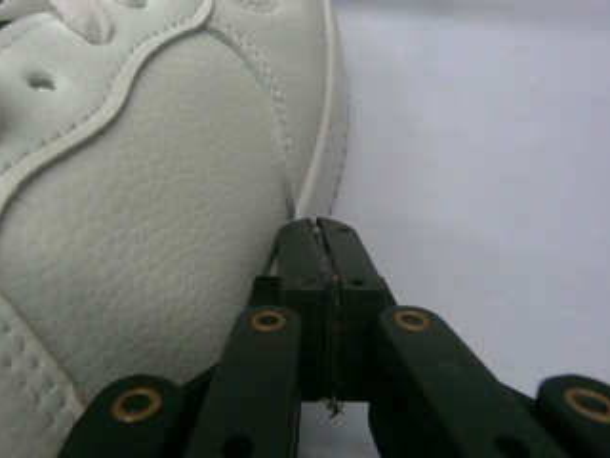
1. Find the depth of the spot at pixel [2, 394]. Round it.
6 centimetres
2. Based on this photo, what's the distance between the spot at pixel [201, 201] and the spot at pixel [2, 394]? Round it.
5 centimetres
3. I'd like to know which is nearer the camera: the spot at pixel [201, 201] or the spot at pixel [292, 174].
the spot at pixel [201, 201]
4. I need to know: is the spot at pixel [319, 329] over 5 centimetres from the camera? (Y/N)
Y
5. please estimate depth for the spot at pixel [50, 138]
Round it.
7 centimetres
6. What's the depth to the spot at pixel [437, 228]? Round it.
14 centimetres
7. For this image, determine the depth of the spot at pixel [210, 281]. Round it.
9 centimetres
